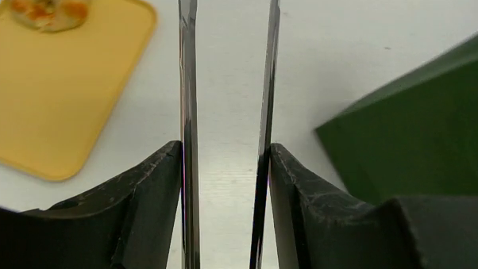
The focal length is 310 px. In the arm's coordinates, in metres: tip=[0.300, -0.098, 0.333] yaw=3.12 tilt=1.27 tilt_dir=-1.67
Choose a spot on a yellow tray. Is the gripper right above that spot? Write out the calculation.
Yellow tray: at (59, 104)
Going straight down, the gripper lands at: (181, 206)
Error right in the image ~ -0.183 m
Error up in the image ~ 0.137 m
Image right, in the arm's axes = (cos(yaw), sin(yaw)) = (cos(3.12), sin(3.12)) = (-1.000, 0.022)
Image up, in the arm's axes = (-sin(yaw), cos(yaw)) = (-0.022, -1.000)
Move = error right * image right + error up * image up = -0.183 * (-1.000, 0.022) + 0.137 * (-0.022, -1.000) = (0.180, -0.141) m
Target = tip + move = (0.300, -0.098) + (0.180, -0.141) = (0.480, -0.239) m
Distance to move = sqrt(0.180**2 + (-0.141)**2) = 0.229 m
Lined up (within 0.02 m)? 0.229 >= 0.02, so no
